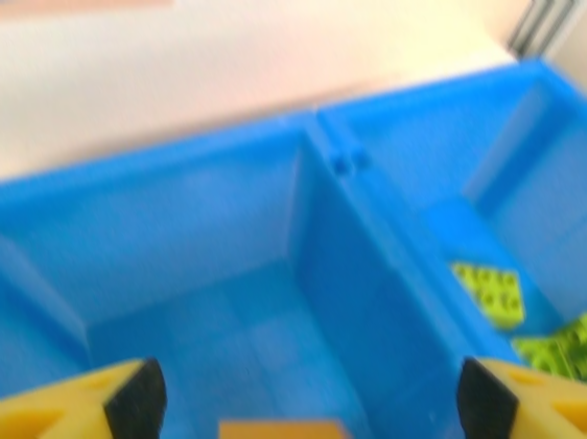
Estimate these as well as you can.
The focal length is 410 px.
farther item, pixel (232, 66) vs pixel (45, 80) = pixel (232, 66)
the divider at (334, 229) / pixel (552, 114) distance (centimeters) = 15.5
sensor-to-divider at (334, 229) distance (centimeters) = 18.7
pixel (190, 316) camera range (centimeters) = 24.1
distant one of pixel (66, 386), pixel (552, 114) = pixel (552, 114)
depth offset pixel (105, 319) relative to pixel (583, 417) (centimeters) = 16.4
